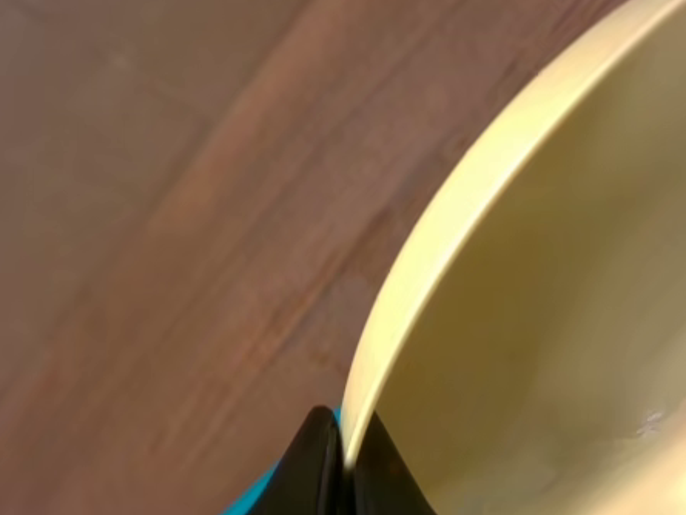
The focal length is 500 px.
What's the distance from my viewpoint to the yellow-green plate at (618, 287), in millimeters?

126 mm

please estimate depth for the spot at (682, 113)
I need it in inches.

4.1 in

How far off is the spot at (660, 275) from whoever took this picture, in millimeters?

131 mm

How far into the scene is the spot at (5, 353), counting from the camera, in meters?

0.674 m

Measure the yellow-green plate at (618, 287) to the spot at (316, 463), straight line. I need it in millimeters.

95 mm

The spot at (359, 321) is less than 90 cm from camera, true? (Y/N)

Y

